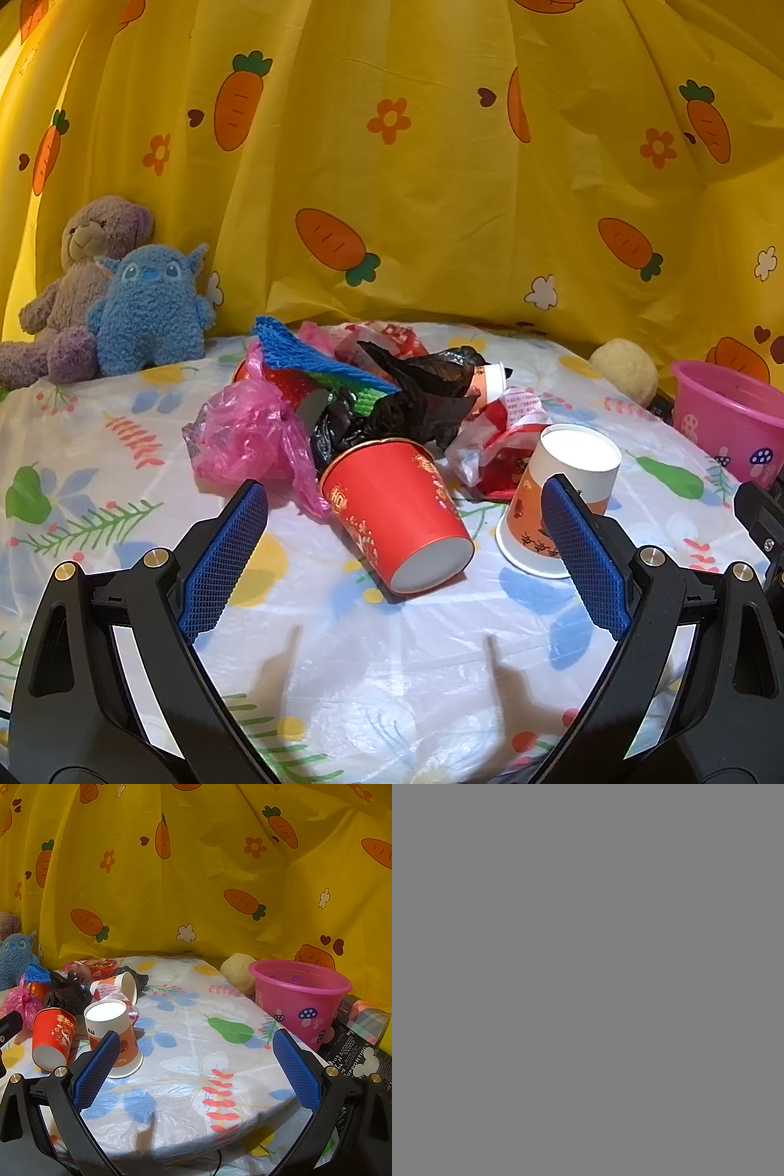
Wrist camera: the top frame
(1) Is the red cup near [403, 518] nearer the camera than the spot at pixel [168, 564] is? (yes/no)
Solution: No.
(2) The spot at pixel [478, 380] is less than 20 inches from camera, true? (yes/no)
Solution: Yes.
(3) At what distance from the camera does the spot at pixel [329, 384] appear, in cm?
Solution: About 31.2 centimeters.
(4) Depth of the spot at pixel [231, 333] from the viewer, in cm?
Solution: That's 54.7 centimeters.
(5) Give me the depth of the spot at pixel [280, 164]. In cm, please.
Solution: It's roughly 43.1 centimeters from the lens.
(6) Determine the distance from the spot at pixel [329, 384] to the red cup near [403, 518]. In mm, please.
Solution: Best guess: 161 millimeters.
